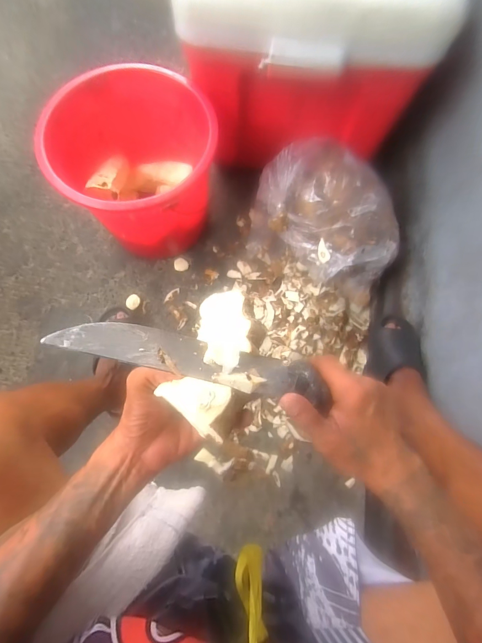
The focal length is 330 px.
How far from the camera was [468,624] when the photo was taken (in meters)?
0.243

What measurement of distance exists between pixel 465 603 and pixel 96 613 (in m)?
0.317

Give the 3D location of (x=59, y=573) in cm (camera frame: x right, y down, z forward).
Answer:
(-14.7, 20.4, 26.7)

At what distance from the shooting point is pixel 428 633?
12.21 inches

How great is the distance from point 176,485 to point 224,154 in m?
0.749

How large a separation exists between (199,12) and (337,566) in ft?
2.662

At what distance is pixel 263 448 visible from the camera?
722 mm

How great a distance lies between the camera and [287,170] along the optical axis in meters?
0.695

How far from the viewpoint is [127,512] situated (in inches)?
16.67

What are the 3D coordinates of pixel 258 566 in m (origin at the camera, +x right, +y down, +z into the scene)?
(0.018, 0.248, 0.335)

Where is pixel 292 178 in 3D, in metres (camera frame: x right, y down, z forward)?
(0.107, -0.299, 0.694)

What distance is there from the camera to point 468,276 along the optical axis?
0.579m

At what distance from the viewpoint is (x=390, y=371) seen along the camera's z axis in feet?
2.117

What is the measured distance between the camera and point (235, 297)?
31.8cm

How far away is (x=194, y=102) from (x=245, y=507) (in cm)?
83.5

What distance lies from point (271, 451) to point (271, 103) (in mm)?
728

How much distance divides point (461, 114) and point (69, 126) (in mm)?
753

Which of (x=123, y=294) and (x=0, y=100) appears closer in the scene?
(x=123, y=294)

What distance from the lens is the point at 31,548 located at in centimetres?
26.5

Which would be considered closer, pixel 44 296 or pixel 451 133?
pixel 451 133

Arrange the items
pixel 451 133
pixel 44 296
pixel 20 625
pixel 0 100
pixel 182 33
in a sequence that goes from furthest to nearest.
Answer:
pixel 0 100
pixel 44 296
pixel 451 133
pixel 182 33
pixel 20 625

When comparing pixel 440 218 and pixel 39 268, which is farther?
pixel 39 268

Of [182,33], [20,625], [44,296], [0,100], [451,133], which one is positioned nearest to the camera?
[20,625]
